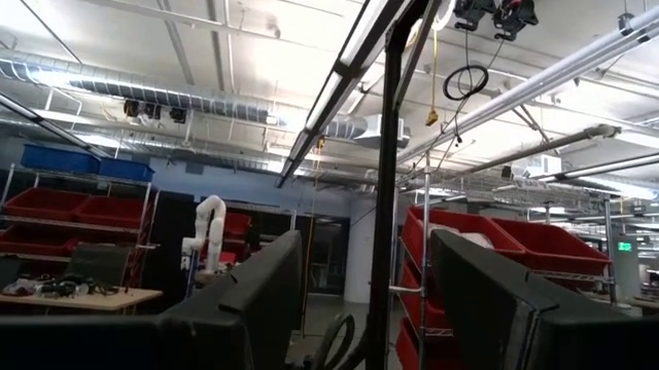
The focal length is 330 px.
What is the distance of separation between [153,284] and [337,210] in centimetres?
292.7

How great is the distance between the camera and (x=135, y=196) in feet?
11.484

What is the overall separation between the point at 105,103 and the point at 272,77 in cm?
219.8

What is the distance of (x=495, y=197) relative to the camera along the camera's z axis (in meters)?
4.839

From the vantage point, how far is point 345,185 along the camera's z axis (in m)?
5.583

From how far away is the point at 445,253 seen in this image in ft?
0.305

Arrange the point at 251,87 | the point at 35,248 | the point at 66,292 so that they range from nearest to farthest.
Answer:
the point at 66,292 < the point at 35,248 < the point at 251,87

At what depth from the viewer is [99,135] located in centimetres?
433.8

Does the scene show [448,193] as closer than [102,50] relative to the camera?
No

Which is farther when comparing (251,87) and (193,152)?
(193,152)

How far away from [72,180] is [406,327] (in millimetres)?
3552

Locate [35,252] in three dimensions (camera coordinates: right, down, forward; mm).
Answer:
(-2556, 558, 2848)

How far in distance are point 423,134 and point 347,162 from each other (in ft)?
5.046

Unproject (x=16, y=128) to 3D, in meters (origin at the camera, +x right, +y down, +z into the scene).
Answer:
(-3.815, -0.715, 4.005)

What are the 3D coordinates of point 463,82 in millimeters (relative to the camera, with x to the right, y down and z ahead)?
(1029, -819, 2582)

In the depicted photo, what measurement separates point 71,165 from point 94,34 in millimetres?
1292

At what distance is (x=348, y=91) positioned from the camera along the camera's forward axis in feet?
7.620

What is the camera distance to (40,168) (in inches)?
121.29

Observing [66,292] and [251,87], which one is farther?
[251,87]

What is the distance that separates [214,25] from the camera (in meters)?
2.614

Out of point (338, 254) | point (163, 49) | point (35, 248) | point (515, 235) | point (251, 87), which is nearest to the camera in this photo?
point (515, 235)

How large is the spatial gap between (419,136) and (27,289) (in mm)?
3828

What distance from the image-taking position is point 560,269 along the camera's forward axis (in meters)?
1.787
